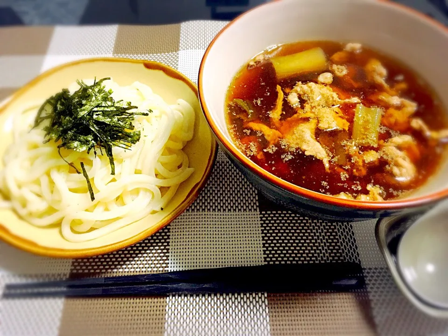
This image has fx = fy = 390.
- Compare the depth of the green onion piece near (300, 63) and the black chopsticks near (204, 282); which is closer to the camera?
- The black chopsticks.
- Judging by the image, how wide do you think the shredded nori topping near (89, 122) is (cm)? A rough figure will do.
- 7 centimetres.
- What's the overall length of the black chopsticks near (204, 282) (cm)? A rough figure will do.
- 21 centimetres.
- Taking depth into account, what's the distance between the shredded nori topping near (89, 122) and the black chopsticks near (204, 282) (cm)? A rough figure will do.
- 13 centimetres.
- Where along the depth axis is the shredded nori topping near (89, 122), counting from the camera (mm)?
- 265 millimetres.
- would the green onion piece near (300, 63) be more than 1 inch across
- No.
